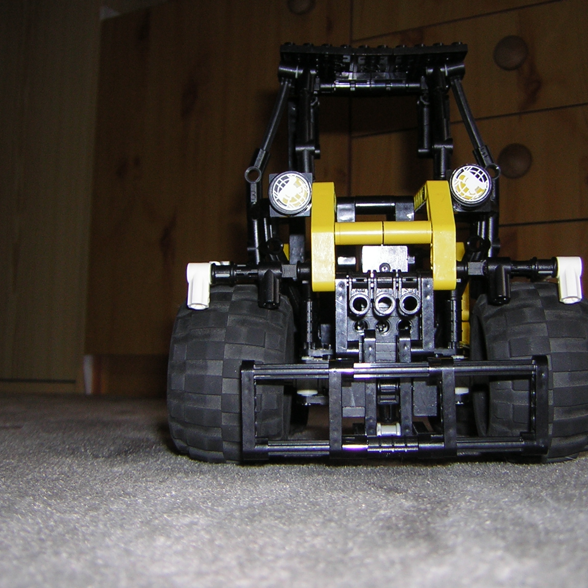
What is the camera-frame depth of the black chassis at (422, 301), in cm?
38.4
